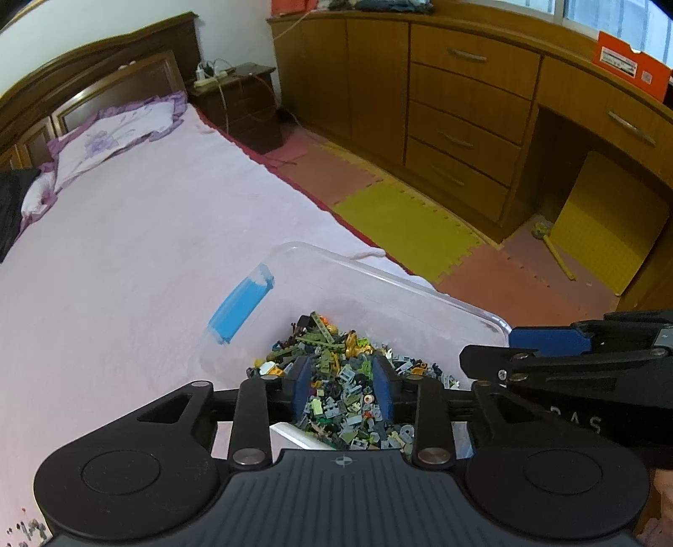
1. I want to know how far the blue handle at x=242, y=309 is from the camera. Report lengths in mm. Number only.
332
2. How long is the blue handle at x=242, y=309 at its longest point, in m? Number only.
0.094
